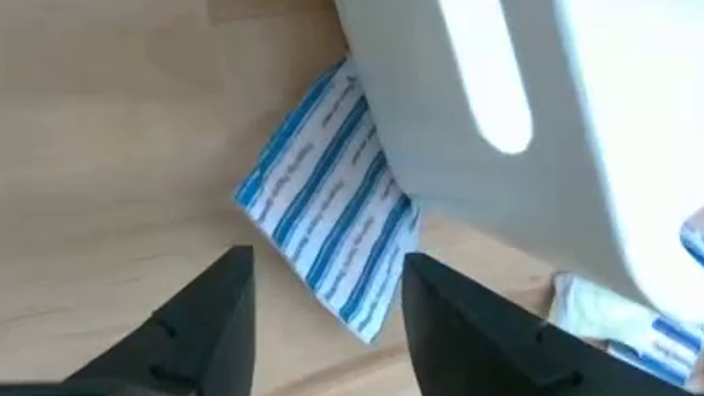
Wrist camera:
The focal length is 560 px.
Best lateral move for the gripper to line up with the white bin at (574, 123): right.
Pushing the blue-striped packet at (321, 197) to the white bin at (574, 123) moves it, in depth from the camera, closer
If the blue-striped packet at (321, 197) were picked up and set down at the white bin at (574, 123), it would have traveled across the image to the right.
best vertical move in the frame to get away from the white bin at (574, 123): down
The vertical direction in the picture that takes the blue-striped packet at (321, 197) to the white bin at (574, 123) is up.
